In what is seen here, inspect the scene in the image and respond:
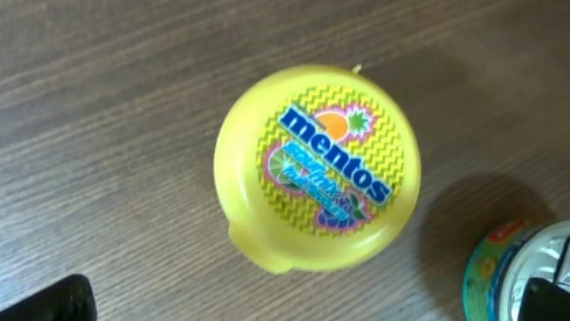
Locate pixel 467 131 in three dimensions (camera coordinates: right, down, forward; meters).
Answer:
(0.092, -0.015, 0.216)

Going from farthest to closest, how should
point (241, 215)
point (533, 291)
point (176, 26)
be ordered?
point (176, 26), point (241, 215), point (533, 291)

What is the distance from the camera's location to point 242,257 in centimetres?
20.2

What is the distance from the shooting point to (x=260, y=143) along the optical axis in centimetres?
11.2

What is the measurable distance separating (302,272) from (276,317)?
0.023m

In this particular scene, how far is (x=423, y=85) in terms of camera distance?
21.5 centimetres

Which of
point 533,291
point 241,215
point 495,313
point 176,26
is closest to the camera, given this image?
point 533,291

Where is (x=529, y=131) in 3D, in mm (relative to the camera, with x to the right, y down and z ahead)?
(126, -15, 219)

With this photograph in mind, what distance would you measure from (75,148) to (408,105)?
0.155m

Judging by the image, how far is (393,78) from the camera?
0.701 feet

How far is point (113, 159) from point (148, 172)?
16 mm

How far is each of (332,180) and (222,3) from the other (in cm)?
13.0

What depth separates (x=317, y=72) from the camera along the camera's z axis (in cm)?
11.7

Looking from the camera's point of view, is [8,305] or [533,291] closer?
[533,291]

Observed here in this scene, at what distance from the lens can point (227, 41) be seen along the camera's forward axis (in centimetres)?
20.6

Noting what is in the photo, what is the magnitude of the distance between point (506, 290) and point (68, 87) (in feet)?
0.681

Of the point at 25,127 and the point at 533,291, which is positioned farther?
the point at 25,127

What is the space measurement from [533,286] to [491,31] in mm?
171

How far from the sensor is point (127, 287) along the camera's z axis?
0.197m

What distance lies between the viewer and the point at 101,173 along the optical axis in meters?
0.198

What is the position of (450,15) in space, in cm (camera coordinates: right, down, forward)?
(8.6, -7.5, 21.9)

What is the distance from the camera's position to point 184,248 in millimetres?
200

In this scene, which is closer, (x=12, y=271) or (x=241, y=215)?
(x=241, y=215)
